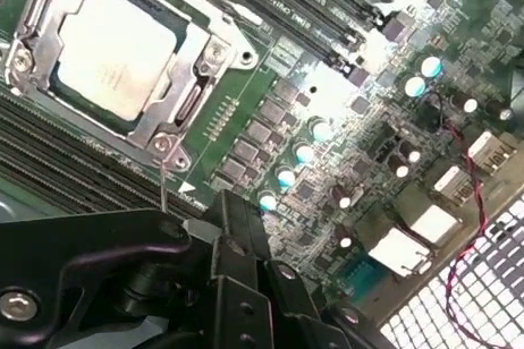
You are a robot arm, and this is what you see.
How wide is the cpu where the fingers would close on it? Round it.
=> 0.04 meters
Could you tell me how far apart the cpu located at (111, 53) and the motherboard located at (318, 96) really are? Round it.
=> 0.09 meters
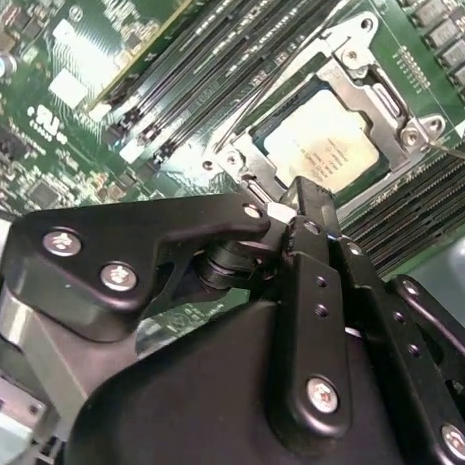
Could you tell me how far apart the dark metal-framed socket located at (361, 60) and the cpu located at (321, 150) really are? Round it.
=> 0.04 meters
